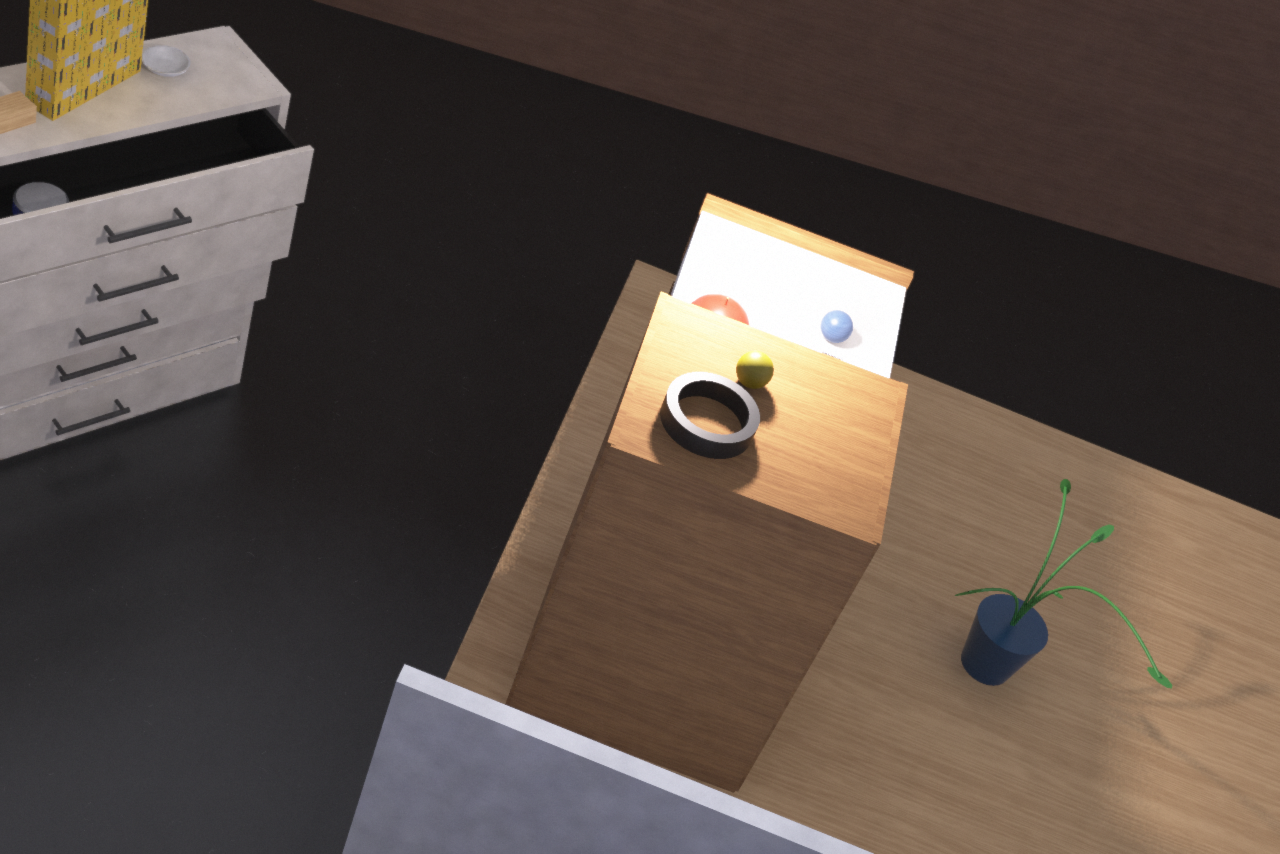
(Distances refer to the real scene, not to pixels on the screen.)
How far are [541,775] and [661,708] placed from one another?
19.21 inches

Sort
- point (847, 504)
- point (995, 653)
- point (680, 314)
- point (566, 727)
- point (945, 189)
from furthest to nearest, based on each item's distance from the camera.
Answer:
point (945, 189)
point (995, 653)
point (566, 727)
point (680, 314)
point (847, 504)

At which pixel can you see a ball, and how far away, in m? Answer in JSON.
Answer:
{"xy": [754, 369], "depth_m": 1.855}

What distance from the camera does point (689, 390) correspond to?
1838 millimetres

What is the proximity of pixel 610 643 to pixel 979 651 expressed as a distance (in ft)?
1.855

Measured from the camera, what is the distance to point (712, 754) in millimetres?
2042

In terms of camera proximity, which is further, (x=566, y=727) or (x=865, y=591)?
(x=865, y=591)

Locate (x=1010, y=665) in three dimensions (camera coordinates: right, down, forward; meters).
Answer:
(0.470, 0.302, 2.265)

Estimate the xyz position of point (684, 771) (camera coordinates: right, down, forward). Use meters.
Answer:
(0.052, 0.400, 2.073)

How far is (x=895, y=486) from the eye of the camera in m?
2.525

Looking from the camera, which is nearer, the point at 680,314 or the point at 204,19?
the point at 680,314

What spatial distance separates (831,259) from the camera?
213.1cm

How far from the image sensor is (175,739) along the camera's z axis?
2.949 m

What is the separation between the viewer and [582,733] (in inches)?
81.45

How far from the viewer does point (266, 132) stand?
309.3 centimetres

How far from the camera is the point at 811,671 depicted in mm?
2241

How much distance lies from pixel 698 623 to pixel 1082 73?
2.980 metres

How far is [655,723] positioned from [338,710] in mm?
1188
